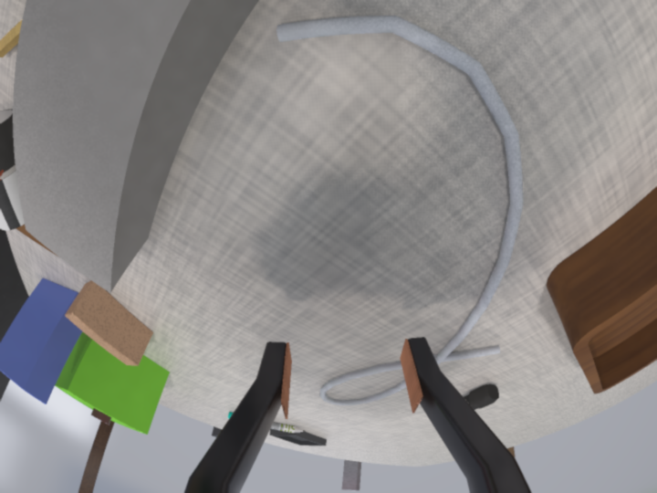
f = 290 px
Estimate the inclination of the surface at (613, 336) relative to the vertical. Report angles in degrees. 90 degrees
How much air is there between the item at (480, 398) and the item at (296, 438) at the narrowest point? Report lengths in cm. 24 centimetres
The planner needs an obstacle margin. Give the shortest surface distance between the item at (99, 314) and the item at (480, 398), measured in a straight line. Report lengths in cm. 27 centimetres
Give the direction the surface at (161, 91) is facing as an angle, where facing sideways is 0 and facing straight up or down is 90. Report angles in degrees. 0 degrees
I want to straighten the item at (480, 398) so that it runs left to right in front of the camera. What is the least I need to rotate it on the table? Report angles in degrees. 65 degrees
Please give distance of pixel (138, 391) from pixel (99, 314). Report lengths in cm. 12 centimetres
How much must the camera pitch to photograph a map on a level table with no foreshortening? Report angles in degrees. 42 degrees
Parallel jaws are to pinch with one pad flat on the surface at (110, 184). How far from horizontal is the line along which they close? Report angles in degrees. 90 degrees
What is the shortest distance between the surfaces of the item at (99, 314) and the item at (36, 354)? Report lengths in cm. 3 centimetres
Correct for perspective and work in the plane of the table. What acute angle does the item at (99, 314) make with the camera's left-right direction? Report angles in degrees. 66 degrees
